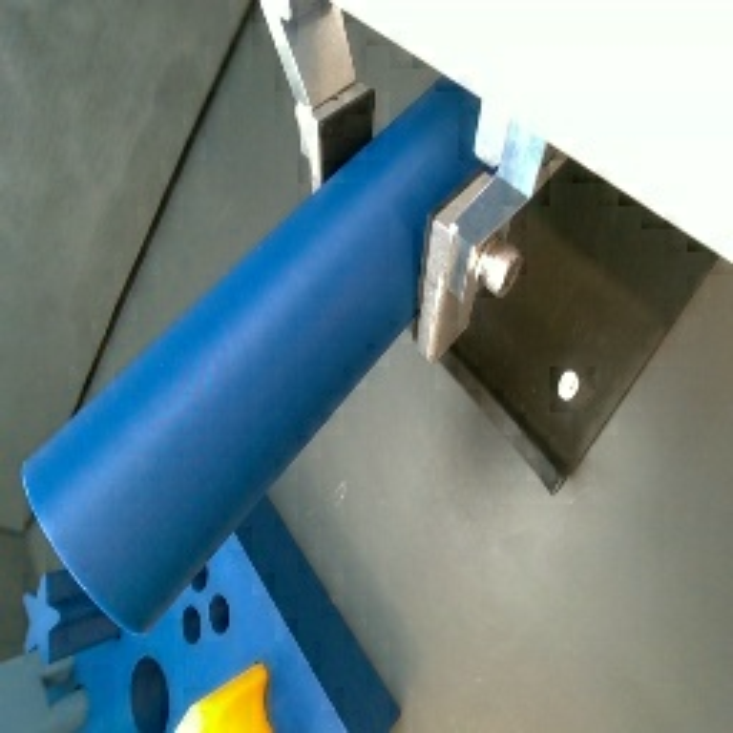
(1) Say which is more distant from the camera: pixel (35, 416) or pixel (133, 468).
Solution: pixel (35, 416)
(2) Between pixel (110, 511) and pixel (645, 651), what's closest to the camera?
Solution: pixel (110, 511)
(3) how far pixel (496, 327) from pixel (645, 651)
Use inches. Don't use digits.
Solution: six inches
